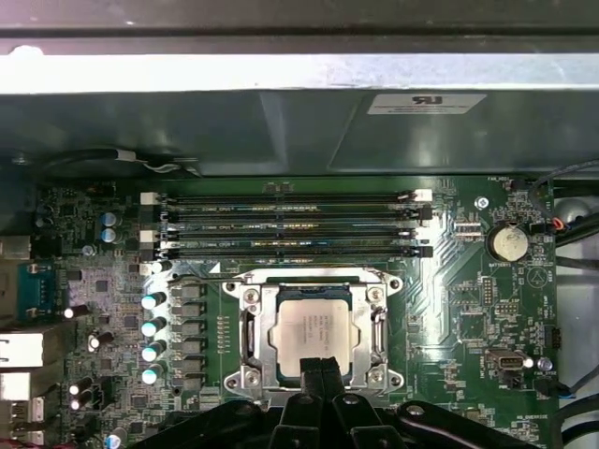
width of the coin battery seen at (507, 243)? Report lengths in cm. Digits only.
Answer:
2.3
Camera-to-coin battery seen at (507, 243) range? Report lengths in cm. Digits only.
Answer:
21.0
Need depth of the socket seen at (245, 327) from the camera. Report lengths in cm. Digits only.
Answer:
20.9
